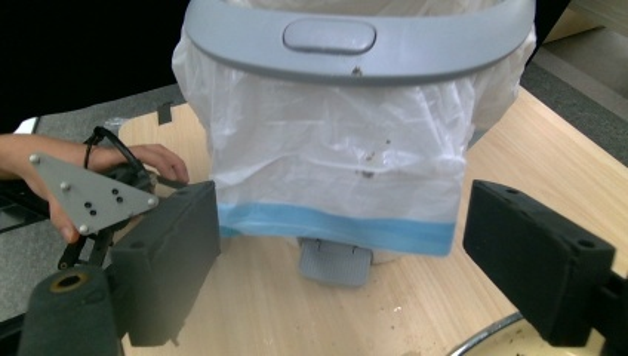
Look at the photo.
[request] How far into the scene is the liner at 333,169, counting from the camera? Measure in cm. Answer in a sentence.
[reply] From the lens, the liner at 333,169 is about 15.9 centimetres away.
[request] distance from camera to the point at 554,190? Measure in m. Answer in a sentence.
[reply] In camera coordinates, the point at 554,190 has a depth of 0.373 metres.
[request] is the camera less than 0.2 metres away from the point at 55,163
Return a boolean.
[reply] false
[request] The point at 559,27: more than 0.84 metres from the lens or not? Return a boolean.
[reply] true
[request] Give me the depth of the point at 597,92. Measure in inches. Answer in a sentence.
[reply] The point at 597,92 has a depth from the camera of 55.3 inches.
